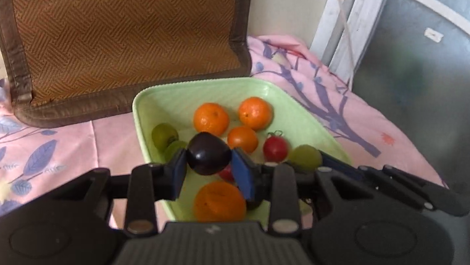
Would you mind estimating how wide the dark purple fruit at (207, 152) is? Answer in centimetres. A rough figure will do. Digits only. 3
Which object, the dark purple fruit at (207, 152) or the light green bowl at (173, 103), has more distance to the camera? light green bowl
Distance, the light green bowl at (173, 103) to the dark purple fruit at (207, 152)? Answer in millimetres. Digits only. 122
